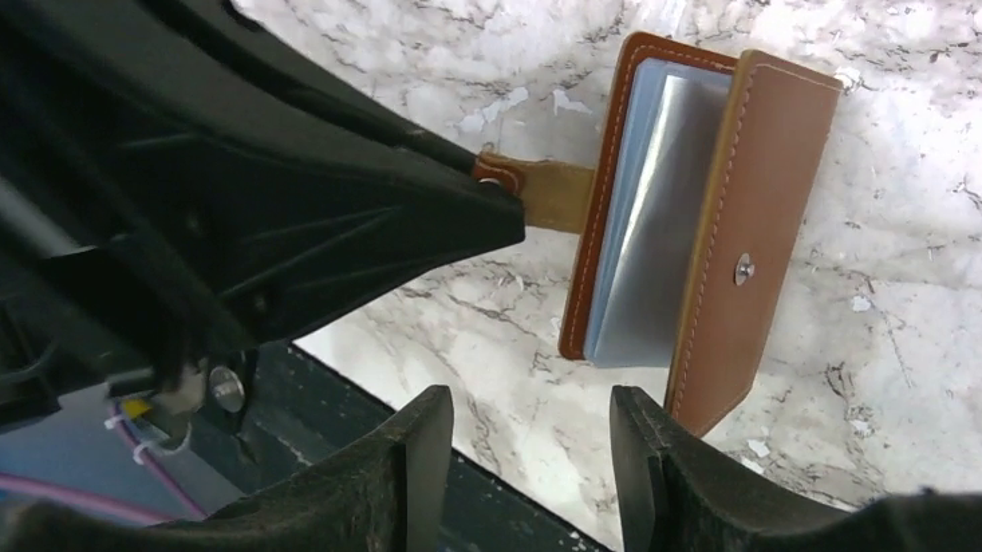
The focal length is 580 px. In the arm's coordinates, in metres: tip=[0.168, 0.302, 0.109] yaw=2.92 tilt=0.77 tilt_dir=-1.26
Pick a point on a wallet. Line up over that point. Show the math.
Wallet: at (686, 207)
Where the gripper would land: (600, 351)
Gap right in the picture ≈ 0.025 m
Gap up in the picture ≈ 0.047 m
Picture right, in the arm's axes = (cos(yaw), sin(yaw)) = (cos(2.92), sin(2.92)) = (-0.976, 0.220)
Picture up, in the arm's axes = (-sin(yaw), cos(yaw)) = (-0.220, -0.976)
Move = gap right × picture right + gap up × picture up = 0.025 × (-0.976, 0.220) + 0.047 × (-0.220, -0.976) = (-0.035, -0.040) m
New position = tip + move = (0.168, 0.302) + (-0.035, -0.040) = (0.133, 0.262) m
Distance to move = √((-0.035)² + (-0.040)²) = 0.053 m
Lined up before the move (within 0.02 m)? 0.053 ≥ 0.02, so no
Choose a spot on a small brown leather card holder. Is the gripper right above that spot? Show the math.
Small brown leather card holder: at (777, 114)
Where the gripper would land: (600, 351)
Gap right in the picture ≈ 0.051 m
Gap up in the picture ≈ 0.070 m
Picture right, in the arm's axes = (cos(yaw), sin(yaw)) = (cos(2.92), sin(2.92)) = (-0.976, 0.220)
Picture up, in the arm's axes = (-sin(yaw), cos(yaw)) = (-0.220, -0.976)
Move = gap right × picture right + gap up × picture up = 0.051 × (-0.976, 0.220) + 0.070 × (-0.220, -0.976) = (-0.065, -0.057) m
New position = tip + move = (0.168, 0.302) + (-0.065, -0.057) = (0.103, 0.245) m
Distance to move = √((-0.065)² + (-0.057)²) = 0.086 m
Lined up (within 0.02 m)? 0.086 ≥ 0.02, so no
